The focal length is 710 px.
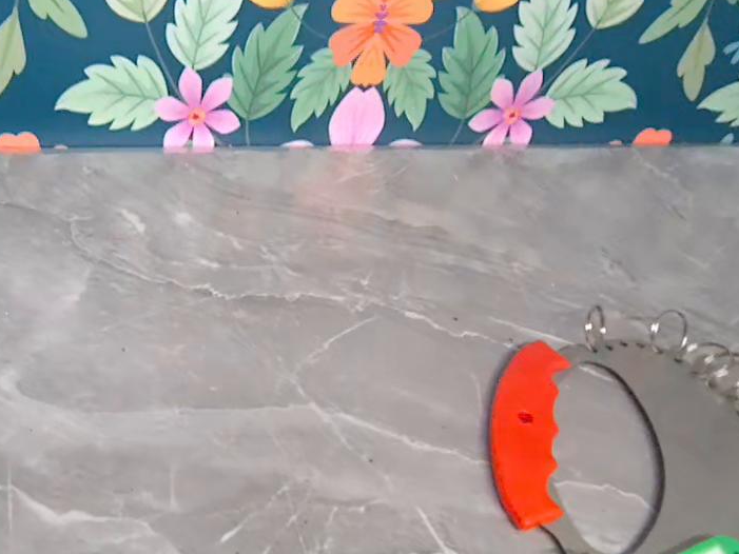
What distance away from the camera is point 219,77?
51.4cm

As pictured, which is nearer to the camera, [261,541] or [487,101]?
[261,541]

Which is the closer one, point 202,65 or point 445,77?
point 202,65

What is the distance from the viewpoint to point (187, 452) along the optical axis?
0.982 feet

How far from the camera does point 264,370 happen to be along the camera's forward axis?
350 millimetres

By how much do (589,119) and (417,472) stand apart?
39.9 centimetres

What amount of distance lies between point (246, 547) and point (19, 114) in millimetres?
351

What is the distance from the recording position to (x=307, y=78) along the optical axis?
540mm

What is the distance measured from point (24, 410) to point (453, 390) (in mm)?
210

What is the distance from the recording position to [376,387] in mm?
361

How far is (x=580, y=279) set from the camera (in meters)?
0.474

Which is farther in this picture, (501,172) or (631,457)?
(501,172)

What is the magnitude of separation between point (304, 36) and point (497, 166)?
0.162 metres

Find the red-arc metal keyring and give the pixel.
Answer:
(710,438)

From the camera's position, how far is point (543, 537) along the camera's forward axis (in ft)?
1.042

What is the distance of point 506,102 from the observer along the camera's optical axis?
0.612m

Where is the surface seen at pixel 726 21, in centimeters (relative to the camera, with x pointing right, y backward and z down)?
(24.4, -64.1, -16.7)

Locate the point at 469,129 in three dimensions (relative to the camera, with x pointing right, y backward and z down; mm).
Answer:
(68, -612, -103)
